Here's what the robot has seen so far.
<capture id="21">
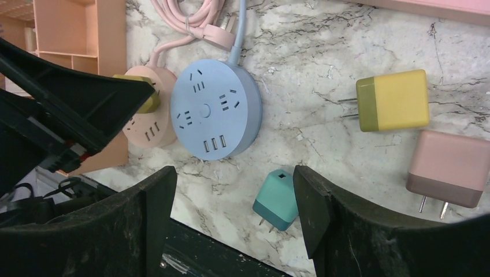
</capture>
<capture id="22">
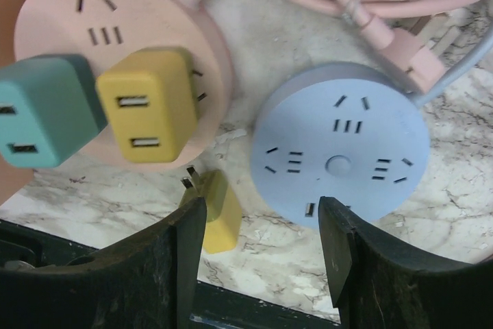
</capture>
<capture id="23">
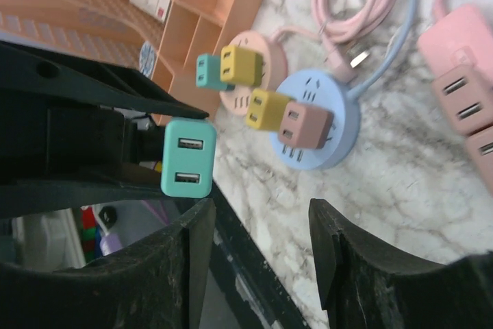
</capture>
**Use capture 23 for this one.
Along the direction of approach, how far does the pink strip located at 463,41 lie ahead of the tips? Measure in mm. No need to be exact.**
approximately 123 millimetres

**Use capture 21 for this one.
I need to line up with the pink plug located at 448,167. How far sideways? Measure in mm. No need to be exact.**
141 millimetres to the right

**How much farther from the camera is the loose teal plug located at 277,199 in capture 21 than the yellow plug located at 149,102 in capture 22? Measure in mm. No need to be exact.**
124 millimetres

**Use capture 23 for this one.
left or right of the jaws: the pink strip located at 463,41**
right

